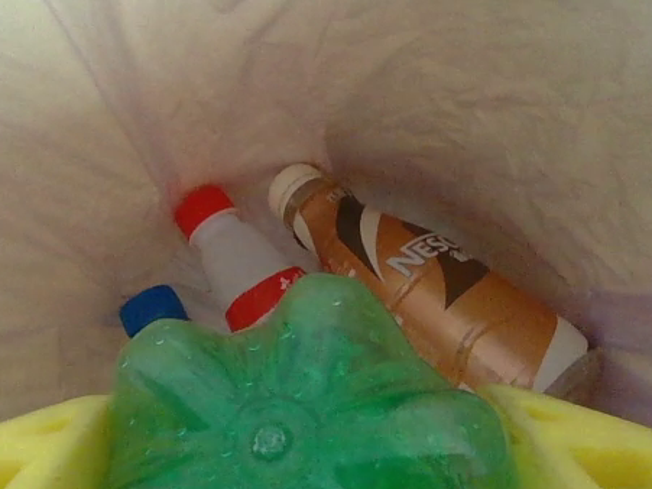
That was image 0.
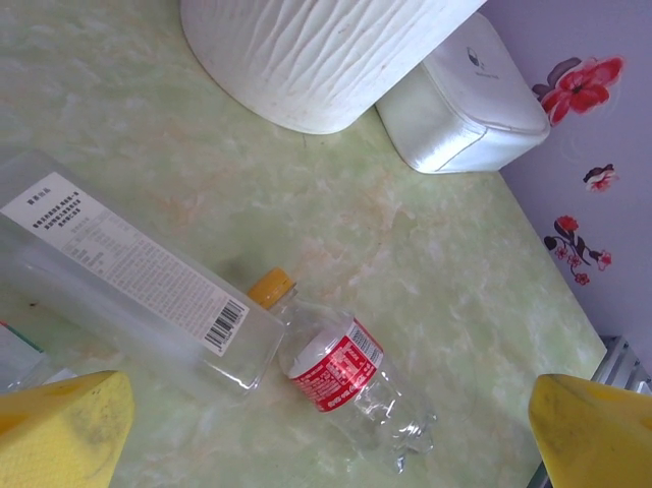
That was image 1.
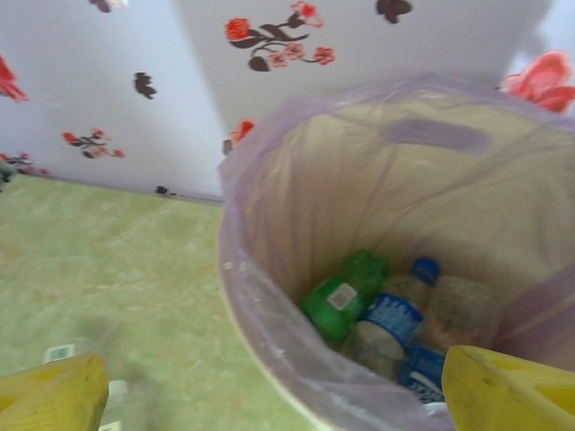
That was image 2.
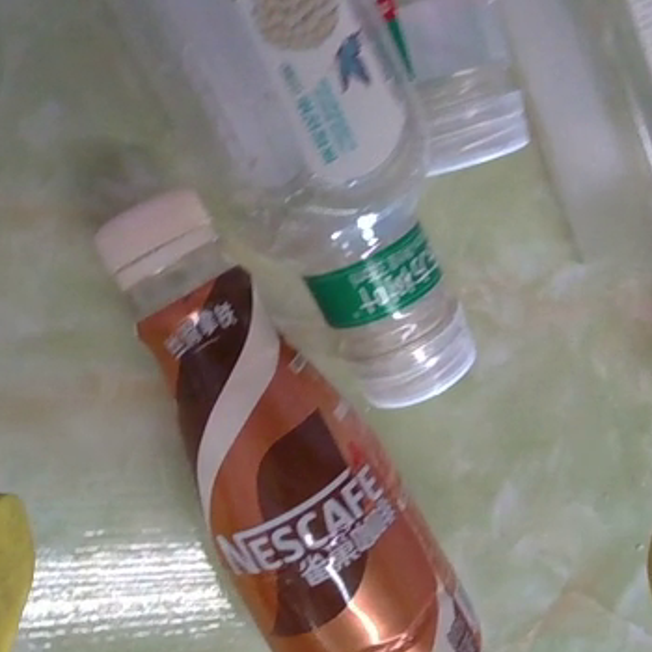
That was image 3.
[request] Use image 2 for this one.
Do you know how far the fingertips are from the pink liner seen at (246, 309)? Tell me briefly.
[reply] Roughly 11.4 cm.
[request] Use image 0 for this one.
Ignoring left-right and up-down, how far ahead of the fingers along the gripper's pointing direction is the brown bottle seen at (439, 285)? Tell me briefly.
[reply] 11.3 cm or so.
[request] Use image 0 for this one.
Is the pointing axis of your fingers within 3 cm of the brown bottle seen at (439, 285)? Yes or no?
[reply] No
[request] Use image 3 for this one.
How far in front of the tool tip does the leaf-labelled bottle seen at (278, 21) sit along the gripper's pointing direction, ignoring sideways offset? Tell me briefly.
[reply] About 11.9 cm, forward only.
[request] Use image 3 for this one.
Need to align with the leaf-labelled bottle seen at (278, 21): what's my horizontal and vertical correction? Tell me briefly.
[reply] It needs 1.7 cm left and 3.6 cm up.
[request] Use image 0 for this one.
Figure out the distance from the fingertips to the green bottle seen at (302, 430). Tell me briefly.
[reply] Close to 2.1 cm.
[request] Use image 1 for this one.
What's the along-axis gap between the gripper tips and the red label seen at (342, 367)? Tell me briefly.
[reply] 11.2 cm in the pointing direction.
